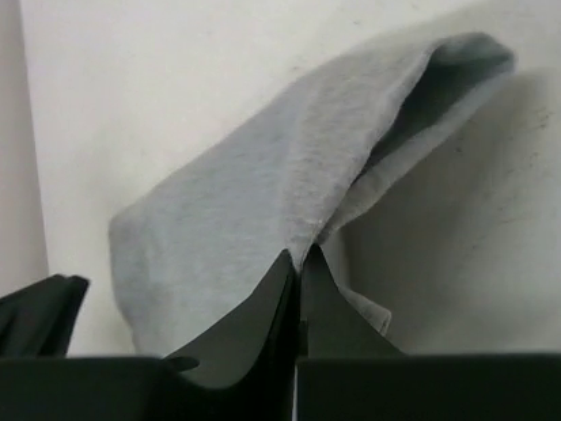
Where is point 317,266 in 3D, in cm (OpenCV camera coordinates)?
(0.9, 1.3, 12.9)

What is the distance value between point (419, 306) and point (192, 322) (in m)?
0.186

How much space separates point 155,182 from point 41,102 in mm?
387

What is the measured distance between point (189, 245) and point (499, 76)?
0.253m

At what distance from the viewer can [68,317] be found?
39.5 centimetres

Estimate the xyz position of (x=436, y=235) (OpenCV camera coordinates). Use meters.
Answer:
(0.068, 0.011, 0.229)

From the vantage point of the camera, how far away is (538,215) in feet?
0.625

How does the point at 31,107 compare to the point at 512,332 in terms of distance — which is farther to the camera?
the point at 31,107

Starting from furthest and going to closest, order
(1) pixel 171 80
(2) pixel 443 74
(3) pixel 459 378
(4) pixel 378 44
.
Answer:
1. (1) pixel 171 80
2. (4) pixel 378 44
3. (2) pixel 443 74
4. (3) pixel 459 378

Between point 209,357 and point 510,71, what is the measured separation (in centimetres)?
15.9

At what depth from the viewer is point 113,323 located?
0.576 meters

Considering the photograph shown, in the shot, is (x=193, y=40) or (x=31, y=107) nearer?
(x=193, y=40)

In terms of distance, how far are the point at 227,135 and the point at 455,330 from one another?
20.3 cm

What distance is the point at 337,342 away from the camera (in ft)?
0.273

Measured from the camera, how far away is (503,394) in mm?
32

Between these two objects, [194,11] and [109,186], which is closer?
[194,11]

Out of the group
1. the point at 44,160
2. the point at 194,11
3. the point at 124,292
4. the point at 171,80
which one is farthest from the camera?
the point at 44,160

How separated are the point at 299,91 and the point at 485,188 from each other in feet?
0.405

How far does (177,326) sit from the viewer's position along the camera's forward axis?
0.391 meters

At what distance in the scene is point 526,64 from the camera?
0.617ft

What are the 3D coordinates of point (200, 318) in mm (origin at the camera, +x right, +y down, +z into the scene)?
(-53, 72, 366)

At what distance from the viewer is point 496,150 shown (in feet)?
0.662

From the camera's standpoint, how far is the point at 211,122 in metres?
0.377
